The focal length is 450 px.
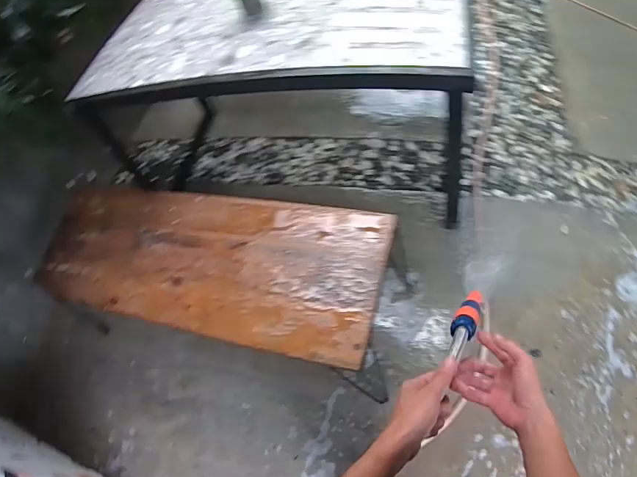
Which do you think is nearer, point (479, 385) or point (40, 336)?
point (479, 385)

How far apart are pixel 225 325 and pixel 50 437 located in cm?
108.8

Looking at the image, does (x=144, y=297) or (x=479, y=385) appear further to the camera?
(x=144, y=297)

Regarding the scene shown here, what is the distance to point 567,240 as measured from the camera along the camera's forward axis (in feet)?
4.722

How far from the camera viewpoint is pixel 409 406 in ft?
1.393

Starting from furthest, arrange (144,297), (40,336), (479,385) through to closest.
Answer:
(40,336), (144,297), (479,385)

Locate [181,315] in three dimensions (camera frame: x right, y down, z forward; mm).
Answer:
(-340, 186, 1067)

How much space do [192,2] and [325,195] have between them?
902 mm

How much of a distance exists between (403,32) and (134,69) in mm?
792

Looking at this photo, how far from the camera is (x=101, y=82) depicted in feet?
4.053

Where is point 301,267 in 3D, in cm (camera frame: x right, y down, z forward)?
(-4.2, 6.9, 108.0)

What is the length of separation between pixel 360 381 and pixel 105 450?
996 millimetres

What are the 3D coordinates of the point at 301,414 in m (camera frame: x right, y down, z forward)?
(-0.057, 0.554, 1.346)

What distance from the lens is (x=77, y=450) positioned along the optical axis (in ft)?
4.560

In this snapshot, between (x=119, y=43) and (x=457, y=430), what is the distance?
171.2 cm

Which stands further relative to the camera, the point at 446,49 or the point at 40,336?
the point at 40,336

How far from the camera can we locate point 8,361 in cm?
148.0

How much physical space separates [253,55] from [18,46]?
82.5cm

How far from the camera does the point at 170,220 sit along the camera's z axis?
126.4cm

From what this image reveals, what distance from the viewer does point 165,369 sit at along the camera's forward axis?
154.2 centimetres

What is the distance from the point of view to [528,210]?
5.051ft

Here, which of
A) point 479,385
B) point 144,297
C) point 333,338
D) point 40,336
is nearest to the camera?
point 479,385

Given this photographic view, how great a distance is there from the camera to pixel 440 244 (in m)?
1.506
